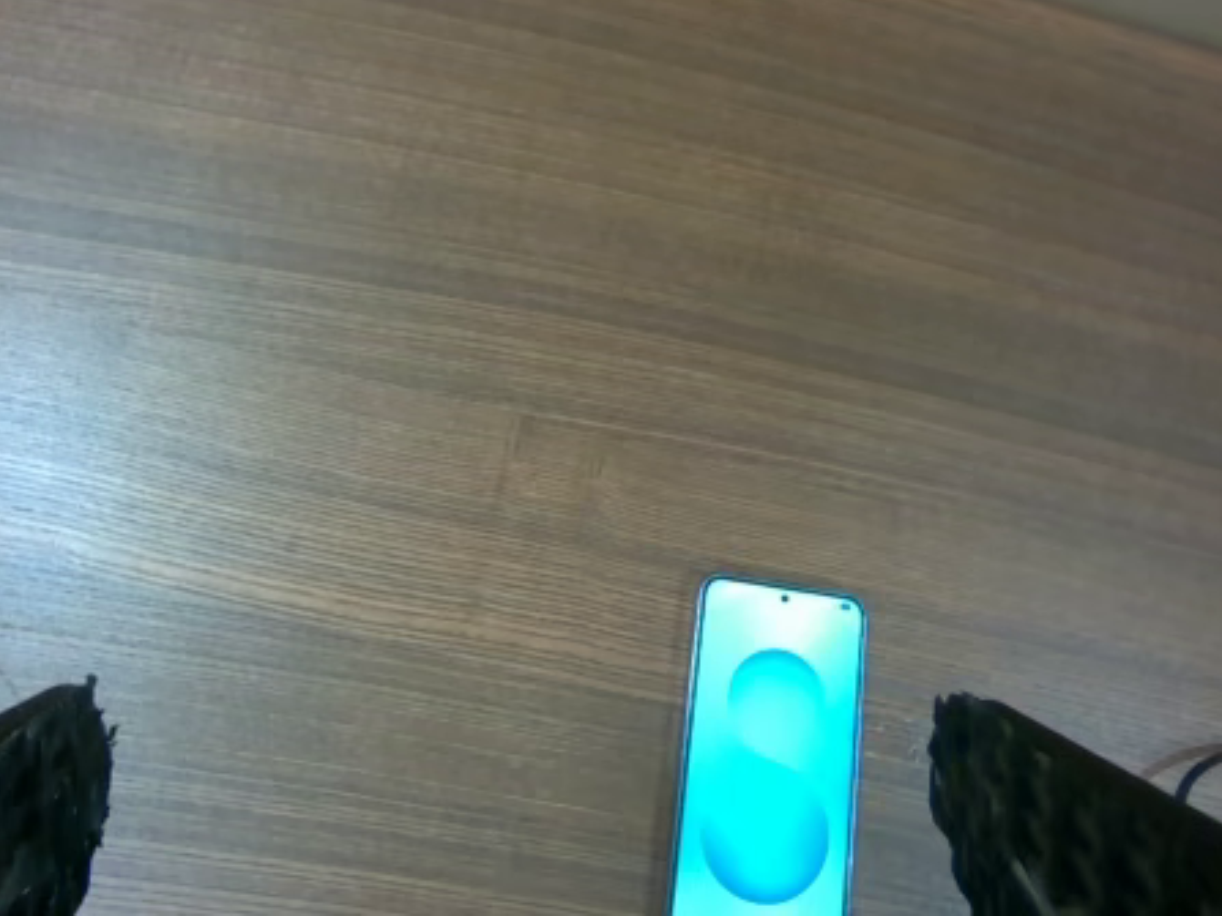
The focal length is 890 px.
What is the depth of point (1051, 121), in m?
0.449
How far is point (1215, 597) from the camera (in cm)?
39.7
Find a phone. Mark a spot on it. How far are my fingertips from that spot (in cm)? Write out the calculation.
Where the fingertips would meet: at (529, 741), depth ≈ 9.5 cm
Phone: at (775, 684), depth ≈ 35.5 cm
Forward = object depth - fingertip depth = 35.5 - 9.5 = 26.0 cm
Right of the fingertips ≈ 9.6 cm
Down from the fingertips ≈ 6.9 cm
Total distance = sqrt(forward^2 + right^2 + down^2) = sqrt(26.0^2 + 9.6^2 + 6.9^2) = 28.6 cm
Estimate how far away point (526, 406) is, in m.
0.379
